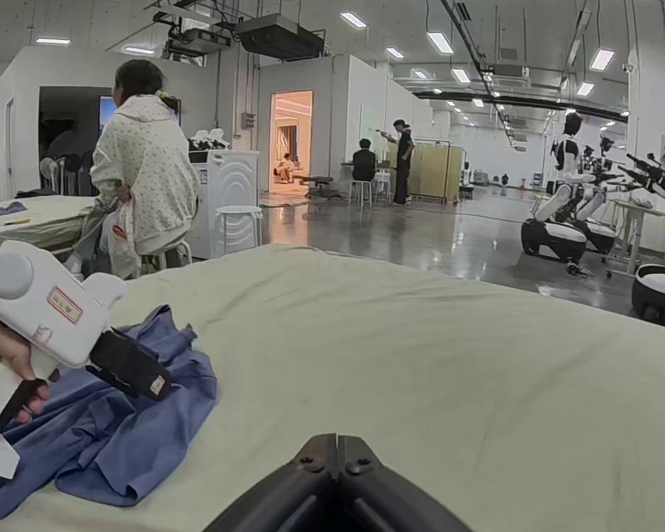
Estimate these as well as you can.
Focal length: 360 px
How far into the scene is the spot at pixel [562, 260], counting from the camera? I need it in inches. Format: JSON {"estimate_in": 127.5}
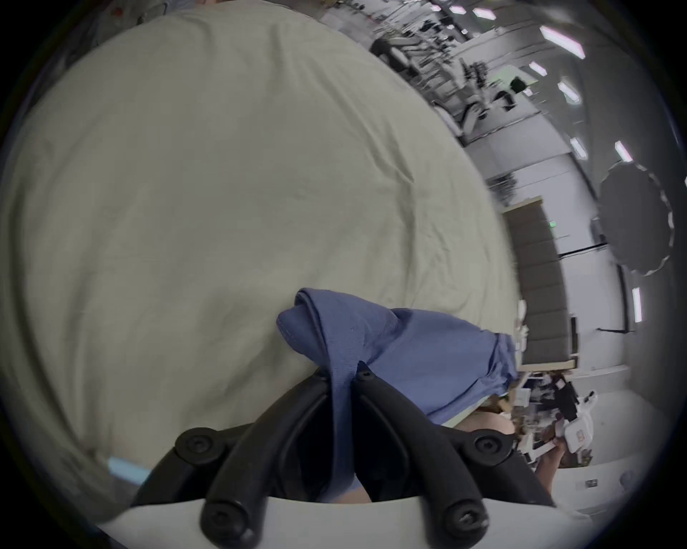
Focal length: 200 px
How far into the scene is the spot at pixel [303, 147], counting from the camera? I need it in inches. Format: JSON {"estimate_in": 7.1}
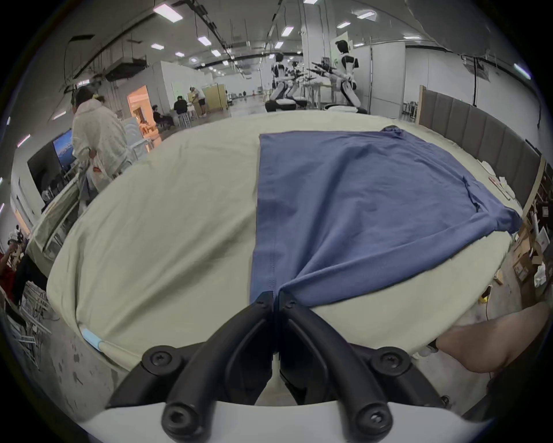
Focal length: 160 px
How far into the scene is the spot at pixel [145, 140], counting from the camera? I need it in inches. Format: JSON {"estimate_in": 54.1}
